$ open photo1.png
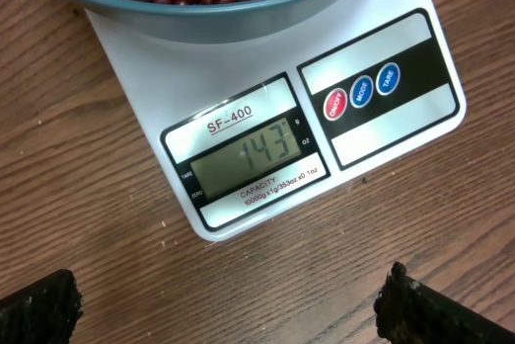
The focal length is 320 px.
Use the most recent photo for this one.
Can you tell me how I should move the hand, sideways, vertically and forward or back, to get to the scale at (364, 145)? 6.5 centimetres to the right, then 1.5 centimetres up, then 8.0 centimetres forward
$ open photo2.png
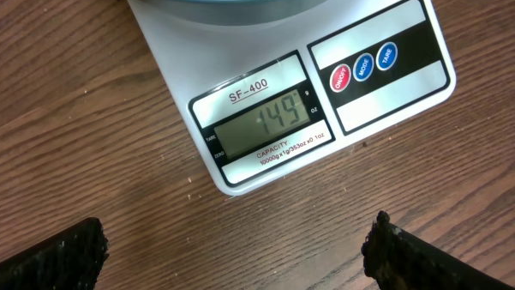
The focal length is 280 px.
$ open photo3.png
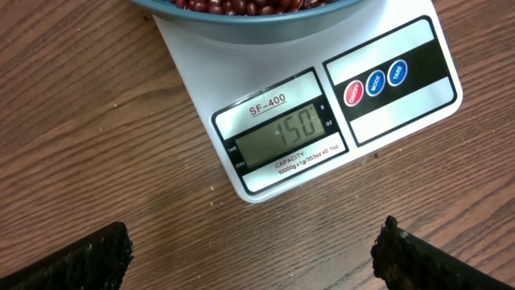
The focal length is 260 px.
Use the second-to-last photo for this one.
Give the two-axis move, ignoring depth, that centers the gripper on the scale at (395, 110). 8.9 centimetres to the right, then 1.5 centimetres up
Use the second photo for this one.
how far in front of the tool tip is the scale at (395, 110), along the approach 8.0 centimetres
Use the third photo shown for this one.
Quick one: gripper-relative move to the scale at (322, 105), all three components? 3.9 centimetres to the right, then 2.5 centimetres up, then 8.1 centimetres forward
